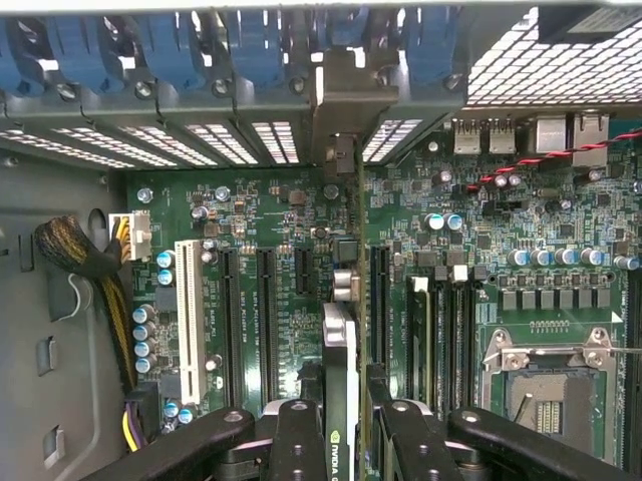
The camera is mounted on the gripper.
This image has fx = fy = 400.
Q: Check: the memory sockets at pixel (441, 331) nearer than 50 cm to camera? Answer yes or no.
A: yes
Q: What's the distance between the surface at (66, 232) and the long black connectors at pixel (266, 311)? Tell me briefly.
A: The distance is about 10.4 cm.
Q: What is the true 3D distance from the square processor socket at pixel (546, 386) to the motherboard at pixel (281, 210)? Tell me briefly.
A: Close to 17.7 cm.
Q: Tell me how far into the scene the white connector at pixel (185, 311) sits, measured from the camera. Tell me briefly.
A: I'd say 20.4 cm.
